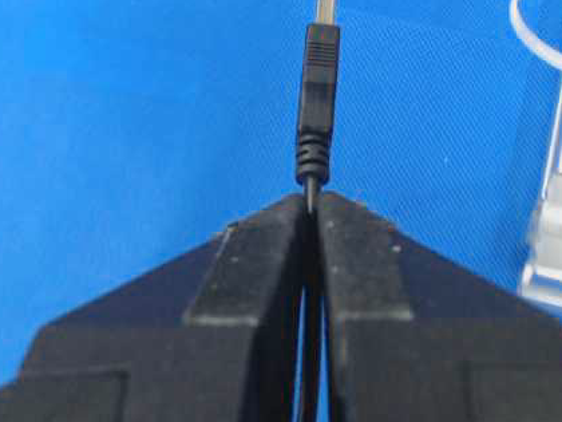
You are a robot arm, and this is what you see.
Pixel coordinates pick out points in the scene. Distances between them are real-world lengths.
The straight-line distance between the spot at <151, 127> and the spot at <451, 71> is 9.5 centimetres.
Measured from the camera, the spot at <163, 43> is 28.0 centimetres away.
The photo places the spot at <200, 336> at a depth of 7.9 centimetres.
